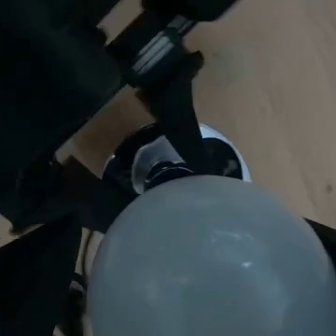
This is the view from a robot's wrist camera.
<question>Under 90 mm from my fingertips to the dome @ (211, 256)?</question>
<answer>Yes.</answer>
